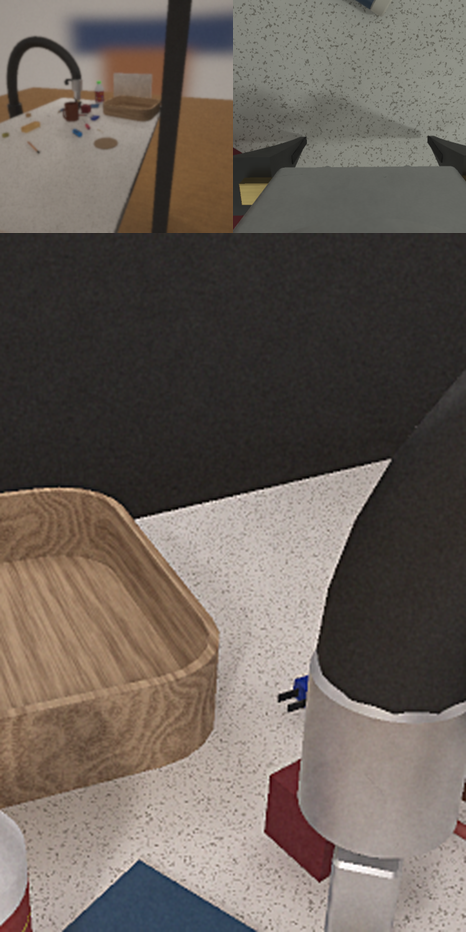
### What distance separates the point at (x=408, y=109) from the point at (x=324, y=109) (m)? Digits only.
0.060

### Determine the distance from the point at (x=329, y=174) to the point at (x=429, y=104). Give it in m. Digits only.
0.098

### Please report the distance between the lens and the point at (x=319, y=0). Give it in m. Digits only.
0.145

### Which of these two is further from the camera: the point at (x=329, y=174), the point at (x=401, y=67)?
point at (x=401, y=67)

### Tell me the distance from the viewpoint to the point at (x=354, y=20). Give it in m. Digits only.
0.147

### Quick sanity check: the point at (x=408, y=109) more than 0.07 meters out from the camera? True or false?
True

